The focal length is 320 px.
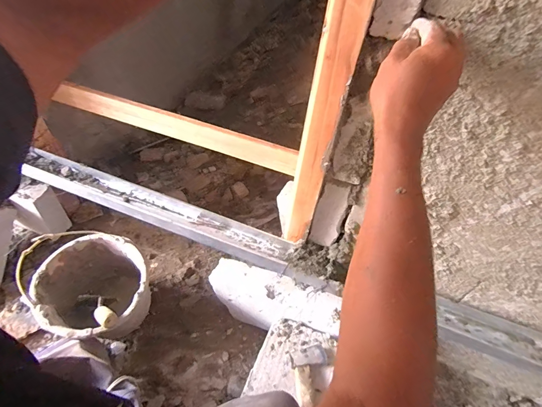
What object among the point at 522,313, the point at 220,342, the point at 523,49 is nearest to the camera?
the point at 523,49

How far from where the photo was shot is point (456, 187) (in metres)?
0.49

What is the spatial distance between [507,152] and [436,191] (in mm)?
109

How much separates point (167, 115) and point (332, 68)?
46.7 centimetres

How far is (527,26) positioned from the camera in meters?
0.34

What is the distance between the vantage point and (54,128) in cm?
107.4

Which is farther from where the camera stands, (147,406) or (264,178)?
(264,178)

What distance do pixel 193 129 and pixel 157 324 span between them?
56.6 cm

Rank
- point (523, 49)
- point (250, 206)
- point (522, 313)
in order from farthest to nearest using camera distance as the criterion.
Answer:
point (250, 206) → point (522, 313) → point (523, 49)

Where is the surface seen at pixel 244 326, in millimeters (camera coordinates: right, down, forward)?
(-76, 356, 929)

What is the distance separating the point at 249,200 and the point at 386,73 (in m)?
0.97

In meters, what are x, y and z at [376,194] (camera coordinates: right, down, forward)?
(0.100, -0.008, 0.304)

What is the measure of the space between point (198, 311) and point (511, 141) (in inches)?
33.48

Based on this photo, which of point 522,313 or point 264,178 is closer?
point 522,313

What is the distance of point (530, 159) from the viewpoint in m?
0.43

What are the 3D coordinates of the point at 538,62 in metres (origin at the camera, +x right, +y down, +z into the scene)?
(0.295, -0.155, 0.354)

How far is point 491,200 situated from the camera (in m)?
0.49

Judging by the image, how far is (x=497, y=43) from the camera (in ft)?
1.17

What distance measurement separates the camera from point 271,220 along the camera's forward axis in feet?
3.88

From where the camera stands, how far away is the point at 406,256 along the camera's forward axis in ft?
0.89

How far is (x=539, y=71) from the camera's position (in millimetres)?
359

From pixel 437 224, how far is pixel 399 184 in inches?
12.42
